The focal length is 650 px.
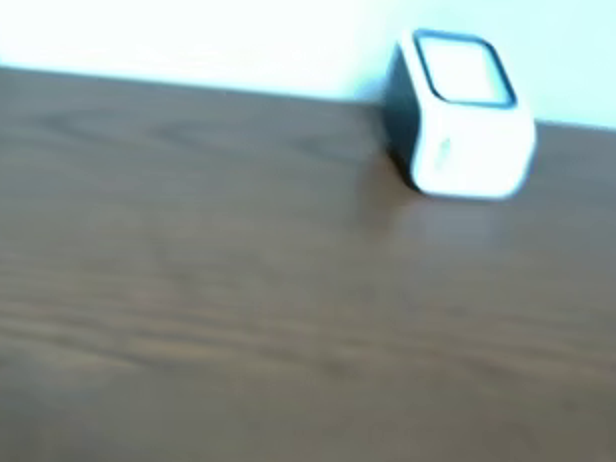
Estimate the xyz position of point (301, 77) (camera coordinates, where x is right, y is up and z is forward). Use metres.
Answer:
(-0.009, 0.135, 0.588)

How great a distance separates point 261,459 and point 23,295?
0.485ft

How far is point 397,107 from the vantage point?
20.26 inches

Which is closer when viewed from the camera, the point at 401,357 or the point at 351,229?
the point at 401,357

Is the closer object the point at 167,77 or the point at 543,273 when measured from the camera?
the point at 543,273

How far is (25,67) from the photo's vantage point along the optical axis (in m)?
0.517

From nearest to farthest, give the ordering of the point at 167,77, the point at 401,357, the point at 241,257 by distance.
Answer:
the point at 401,357 < the point at 241,257 < the point at 167,77

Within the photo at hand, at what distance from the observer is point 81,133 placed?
0.463m

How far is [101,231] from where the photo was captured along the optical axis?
371 mm

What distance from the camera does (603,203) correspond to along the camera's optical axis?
0.549 m

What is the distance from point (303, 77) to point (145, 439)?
0.401 meters

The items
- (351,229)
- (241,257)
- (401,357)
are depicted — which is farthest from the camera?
(351,229)

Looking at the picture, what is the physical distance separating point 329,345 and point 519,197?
257 mm

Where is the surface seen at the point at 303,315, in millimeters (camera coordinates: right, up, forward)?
(-4, -45, 348)

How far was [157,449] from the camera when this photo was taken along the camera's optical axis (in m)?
0.256

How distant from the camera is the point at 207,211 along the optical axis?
413 millimetres

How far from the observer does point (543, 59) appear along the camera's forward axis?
654 mm

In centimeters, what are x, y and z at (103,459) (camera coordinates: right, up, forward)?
(-8.2, -9.1, 24.7)

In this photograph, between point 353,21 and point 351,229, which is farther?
point 353,21

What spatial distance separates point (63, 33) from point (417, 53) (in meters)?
0.275

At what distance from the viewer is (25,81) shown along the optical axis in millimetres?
512

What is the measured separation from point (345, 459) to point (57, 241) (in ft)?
0.654

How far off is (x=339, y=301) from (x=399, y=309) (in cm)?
3.5
